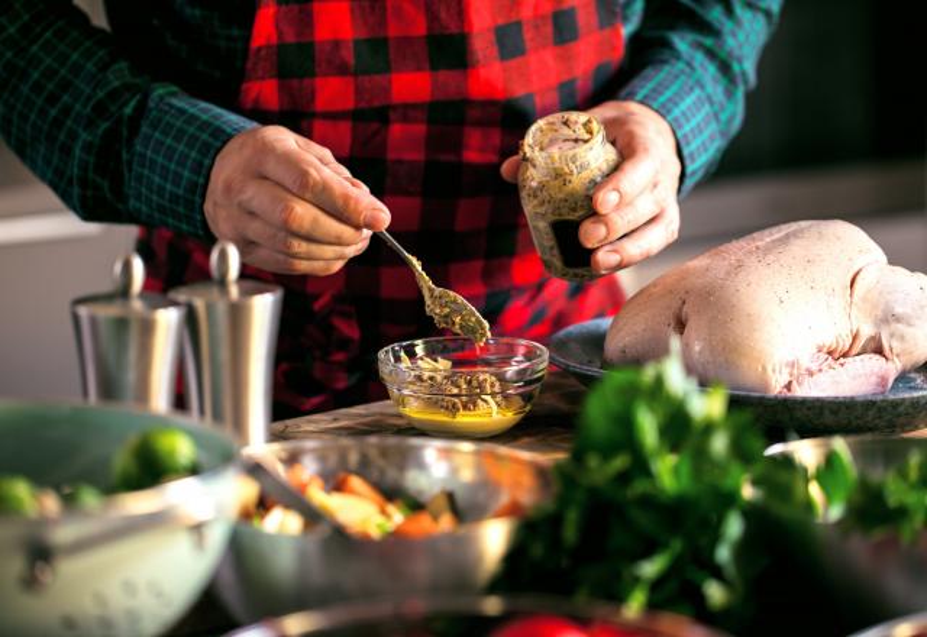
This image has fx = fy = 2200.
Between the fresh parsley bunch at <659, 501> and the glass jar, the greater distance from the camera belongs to the glass jar.
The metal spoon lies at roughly 1.61 m from the camera.
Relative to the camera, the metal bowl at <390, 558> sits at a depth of 1.14 m.
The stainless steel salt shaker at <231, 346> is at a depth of 1.25 m.
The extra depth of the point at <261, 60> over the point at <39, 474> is 0.56 m.
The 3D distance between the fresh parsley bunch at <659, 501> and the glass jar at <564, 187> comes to 0.52 m.
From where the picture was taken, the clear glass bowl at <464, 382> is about 1.51 m away.
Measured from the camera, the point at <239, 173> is 1.65 m away.
